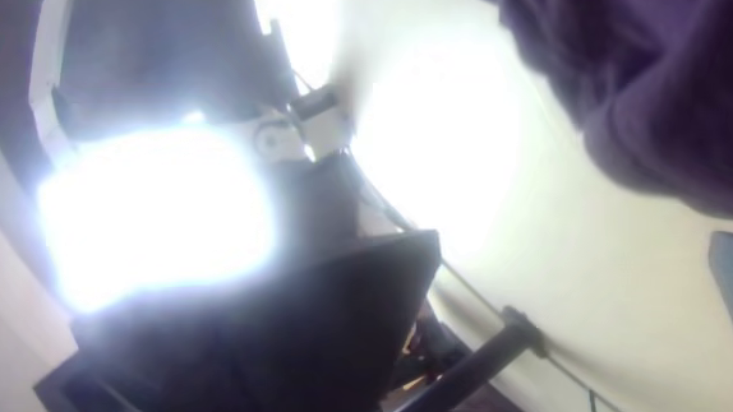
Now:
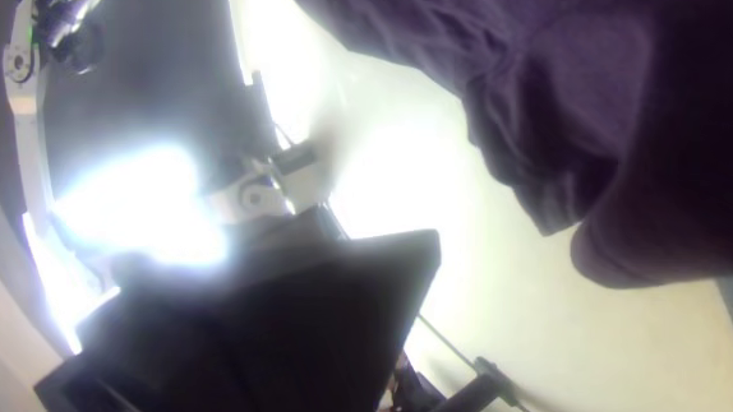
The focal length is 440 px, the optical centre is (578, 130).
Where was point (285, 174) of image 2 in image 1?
[304, 119]
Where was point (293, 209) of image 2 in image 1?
[312, 155]
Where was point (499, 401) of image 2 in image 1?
[528, 353]
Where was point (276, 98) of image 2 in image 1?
[294, 46]
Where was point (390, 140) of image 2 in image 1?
[412, 71]
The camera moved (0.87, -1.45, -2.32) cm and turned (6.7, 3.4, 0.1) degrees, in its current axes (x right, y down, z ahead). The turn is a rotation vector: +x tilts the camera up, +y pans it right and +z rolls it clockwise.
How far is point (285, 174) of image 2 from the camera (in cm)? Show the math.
Match in image 1: (304, 119)
Lens distortion: too large to triangulate
Depth ≈ 44.6 cm
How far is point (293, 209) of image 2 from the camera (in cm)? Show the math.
Match in image 1: (312, 155)
Lens distortion: too large to triangulate
Depth ≈ 45.9 cm
